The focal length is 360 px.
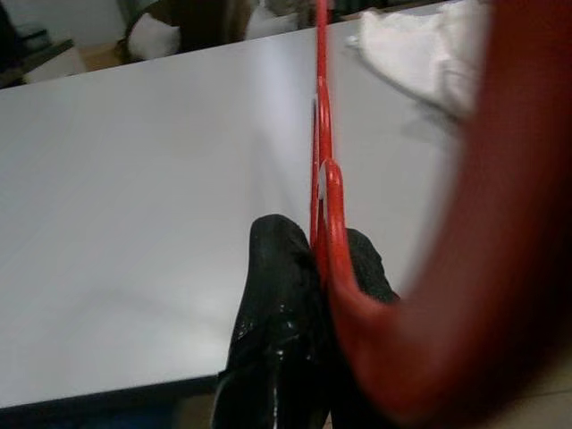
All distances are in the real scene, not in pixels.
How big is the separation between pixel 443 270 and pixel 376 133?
0.247 metres

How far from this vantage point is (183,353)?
16.3cm

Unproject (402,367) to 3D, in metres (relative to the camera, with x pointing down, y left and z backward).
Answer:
(0.027, -0.020, -0.063)

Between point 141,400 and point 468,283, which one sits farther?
point 141,400

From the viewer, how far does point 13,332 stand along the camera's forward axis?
188 millimetres

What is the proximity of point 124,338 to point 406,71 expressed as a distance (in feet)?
1.170

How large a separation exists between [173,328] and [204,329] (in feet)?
0.051

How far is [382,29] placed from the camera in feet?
1.599

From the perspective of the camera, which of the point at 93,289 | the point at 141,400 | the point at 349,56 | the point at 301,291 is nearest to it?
the point at 301,291

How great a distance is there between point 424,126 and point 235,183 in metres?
0.159

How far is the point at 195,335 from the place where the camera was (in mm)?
169

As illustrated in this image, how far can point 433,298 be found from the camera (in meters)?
0.064

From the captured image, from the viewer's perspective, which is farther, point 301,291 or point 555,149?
point 301,291

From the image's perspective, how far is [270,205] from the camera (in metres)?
0.241

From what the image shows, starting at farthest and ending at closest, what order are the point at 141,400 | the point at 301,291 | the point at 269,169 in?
the point at 269,169 > the point at 141,400 > the point at 301,291

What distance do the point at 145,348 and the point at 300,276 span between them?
0.126 metres

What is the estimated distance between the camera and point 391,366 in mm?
64

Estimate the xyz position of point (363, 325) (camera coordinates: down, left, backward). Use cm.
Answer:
(2.2, -1.5, -7.1)

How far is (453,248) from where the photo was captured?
6.4cm

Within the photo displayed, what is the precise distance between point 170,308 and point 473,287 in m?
0.157

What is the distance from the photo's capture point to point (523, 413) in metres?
0.113

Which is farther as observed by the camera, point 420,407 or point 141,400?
point 141,400

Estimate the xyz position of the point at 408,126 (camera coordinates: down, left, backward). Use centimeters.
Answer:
(-6.9, -10.0, -29.8)
